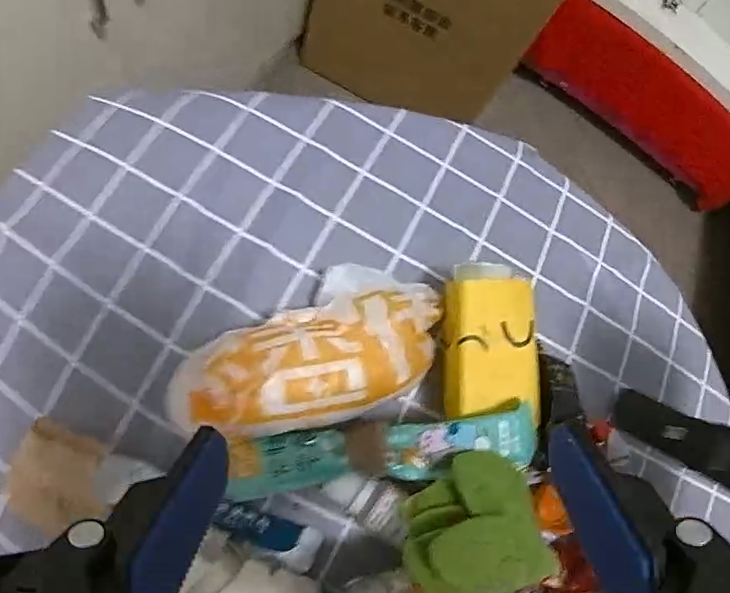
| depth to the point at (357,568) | 213 mm. |
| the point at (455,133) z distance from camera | 297 mm. |
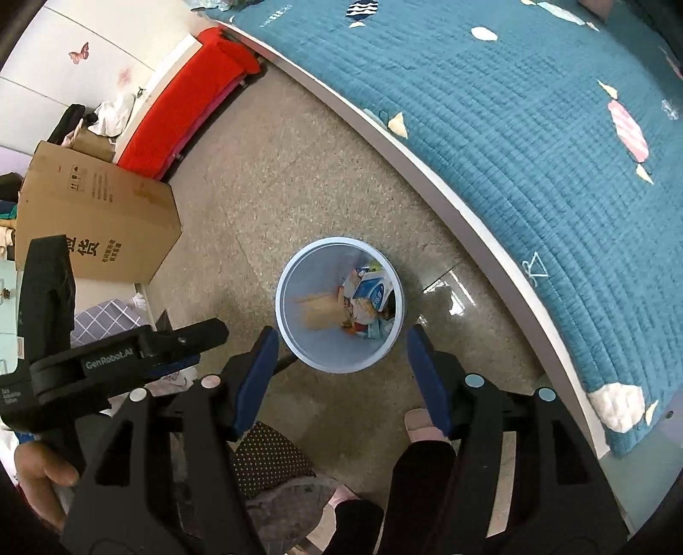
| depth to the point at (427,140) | 264 mm. |
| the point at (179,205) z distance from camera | 1093 mm. |
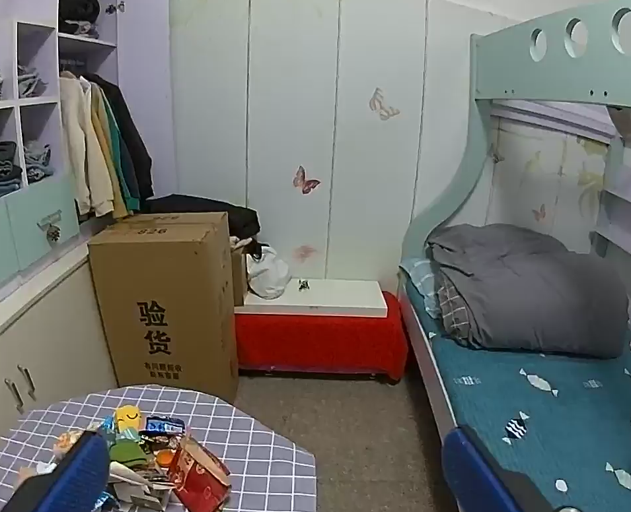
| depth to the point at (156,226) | 1373 mm. |
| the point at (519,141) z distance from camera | 1795 mm. |
